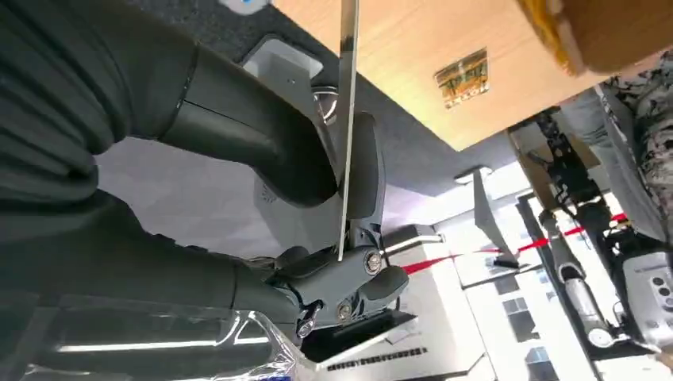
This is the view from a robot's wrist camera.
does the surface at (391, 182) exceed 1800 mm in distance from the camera Yes
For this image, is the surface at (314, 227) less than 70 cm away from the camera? No
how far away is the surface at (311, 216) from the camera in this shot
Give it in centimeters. 105.7 cm
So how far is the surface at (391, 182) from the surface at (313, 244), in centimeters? 218.7 cm
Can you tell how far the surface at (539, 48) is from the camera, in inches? 13.9 in
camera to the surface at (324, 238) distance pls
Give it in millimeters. 1050 mm
